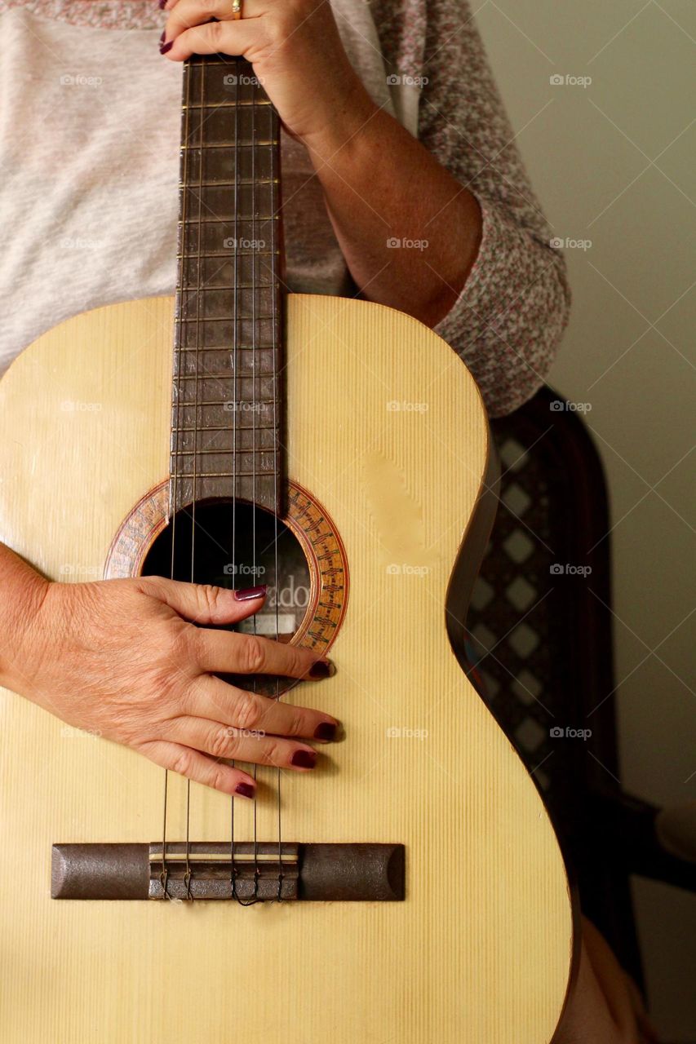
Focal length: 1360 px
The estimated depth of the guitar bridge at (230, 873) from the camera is 70.3 cm.
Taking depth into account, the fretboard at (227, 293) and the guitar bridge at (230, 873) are 32.9 cm apart.
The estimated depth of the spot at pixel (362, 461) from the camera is 75.5 cm.
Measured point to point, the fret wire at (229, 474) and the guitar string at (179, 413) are 4.5 cm apart.
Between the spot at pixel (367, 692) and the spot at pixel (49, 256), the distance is 38.9 cm.
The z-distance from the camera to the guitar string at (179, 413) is 76.9 cm.
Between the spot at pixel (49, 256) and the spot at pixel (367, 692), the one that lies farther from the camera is the spot at pixel (49, 256).
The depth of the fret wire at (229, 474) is 76.5 cm.
